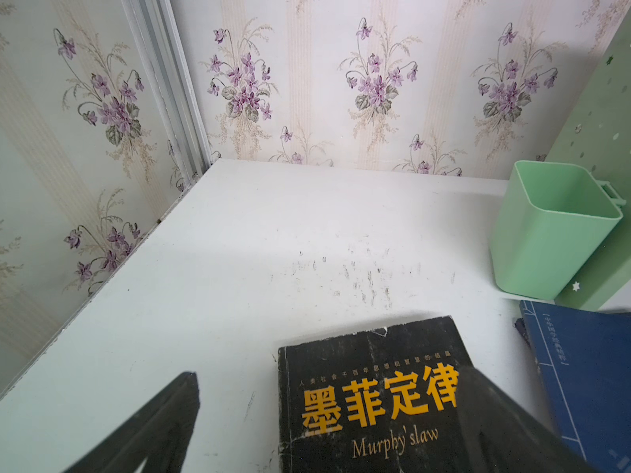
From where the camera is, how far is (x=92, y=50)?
1.085ft

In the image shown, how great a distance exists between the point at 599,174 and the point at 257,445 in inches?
14.30

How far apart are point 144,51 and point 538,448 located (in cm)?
54.1

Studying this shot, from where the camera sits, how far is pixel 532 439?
0.061m

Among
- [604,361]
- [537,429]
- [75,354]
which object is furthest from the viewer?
[75,354]

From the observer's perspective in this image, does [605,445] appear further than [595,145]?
No

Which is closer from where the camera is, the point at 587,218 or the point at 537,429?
the point at 537,429

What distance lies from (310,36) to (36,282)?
45.5 centimetres

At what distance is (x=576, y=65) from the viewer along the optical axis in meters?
0.374

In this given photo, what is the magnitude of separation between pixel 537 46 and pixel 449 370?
462 millimetres

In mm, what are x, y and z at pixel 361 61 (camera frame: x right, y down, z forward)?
(75, -261, 417)

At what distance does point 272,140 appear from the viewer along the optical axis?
1.642 feet

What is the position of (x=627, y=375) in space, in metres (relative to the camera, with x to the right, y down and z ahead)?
(0.226, 0.094, 0.180)

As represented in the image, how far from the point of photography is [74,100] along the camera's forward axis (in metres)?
0.317

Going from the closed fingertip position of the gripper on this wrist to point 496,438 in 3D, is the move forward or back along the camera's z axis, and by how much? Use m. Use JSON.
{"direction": "back", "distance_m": 0.019}

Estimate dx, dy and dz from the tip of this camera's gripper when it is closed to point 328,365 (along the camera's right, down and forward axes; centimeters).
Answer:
(0.6, 4.4, 11.3)

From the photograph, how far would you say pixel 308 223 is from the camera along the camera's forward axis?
36.2cm

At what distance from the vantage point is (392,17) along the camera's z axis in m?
0.382

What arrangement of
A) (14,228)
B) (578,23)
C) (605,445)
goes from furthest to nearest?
1. (578,23)
2. (14,228)
3. (605,445)

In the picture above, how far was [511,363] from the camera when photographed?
0.723 feet

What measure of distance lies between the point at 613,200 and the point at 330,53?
0.393 m

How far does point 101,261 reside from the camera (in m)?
0.364

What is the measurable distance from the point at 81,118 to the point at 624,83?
56.7 centimetres

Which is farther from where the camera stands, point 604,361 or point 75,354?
point 75,354

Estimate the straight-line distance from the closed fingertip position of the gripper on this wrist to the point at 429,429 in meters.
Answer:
0.129

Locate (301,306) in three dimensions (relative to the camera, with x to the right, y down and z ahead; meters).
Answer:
(-0.013, 0.065, 0.267)

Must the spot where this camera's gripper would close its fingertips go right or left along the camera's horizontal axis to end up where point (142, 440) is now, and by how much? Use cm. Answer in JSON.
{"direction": "left", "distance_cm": 4.8}
